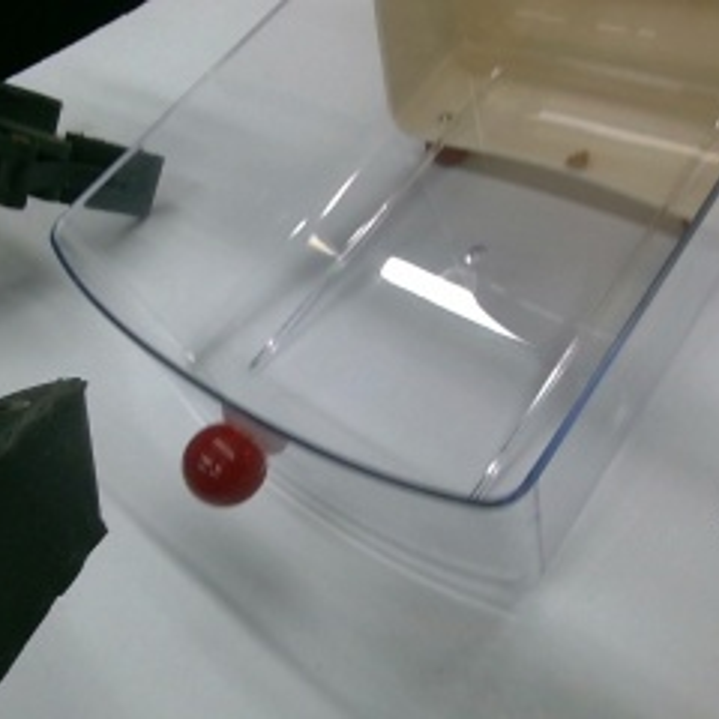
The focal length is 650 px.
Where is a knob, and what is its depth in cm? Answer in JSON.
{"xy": [223, 462], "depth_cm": 12.9}
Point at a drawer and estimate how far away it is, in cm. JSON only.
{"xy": [426, 346], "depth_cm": 18.8}
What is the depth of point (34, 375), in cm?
20.8
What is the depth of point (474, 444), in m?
0.165
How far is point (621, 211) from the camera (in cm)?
20.8
